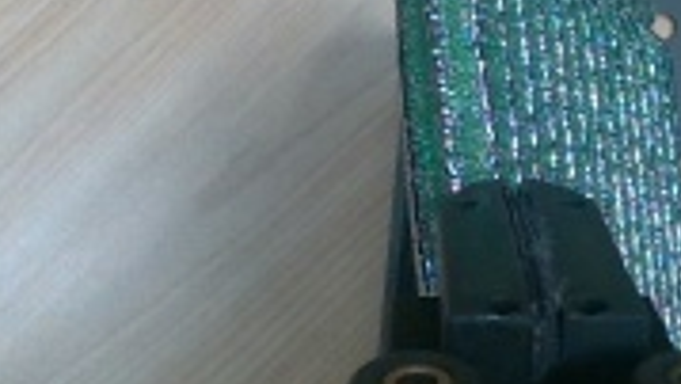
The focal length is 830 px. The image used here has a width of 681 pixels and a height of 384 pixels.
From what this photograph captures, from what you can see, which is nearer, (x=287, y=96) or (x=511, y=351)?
(x=511, y=351)

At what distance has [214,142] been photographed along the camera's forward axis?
232 millimetres

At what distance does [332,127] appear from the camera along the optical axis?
0.758 feet

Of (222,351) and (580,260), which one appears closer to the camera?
(580,260)

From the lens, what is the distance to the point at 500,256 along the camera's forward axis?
0.089 meters

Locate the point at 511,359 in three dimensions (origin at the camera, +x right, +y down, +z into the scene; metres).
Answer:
(0.017, 0.016, 0.079)

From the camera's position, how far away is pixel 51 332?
225 mm

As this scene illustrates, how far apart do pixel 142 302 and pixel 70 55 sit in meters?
0.071

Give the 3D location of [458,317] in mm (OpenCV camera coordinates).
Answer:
(12, 12, 79)

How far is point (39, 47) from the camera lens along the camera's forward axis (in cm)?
23.9

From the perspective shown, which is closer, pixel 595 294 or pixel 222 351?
pixel 595 294

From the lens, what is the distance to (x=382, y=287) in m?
0.222

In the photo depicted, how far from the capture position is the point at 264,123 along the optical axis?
23.2 cm

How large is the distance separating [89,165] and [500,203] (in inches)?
6.12

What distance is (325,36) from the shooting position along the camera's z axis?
236 mm

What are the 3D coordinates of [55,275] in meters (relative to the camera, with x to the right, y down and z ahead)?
(-0.075, 0.022, 0.227)

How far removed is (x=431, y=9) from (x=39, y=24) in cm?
14.9

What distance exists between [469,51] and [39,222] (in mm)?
144

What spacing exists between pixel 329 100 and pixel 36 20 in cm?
8.4

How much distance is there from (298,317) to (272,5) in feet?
0.287

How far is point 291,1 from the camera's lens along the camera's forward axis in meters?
0.238
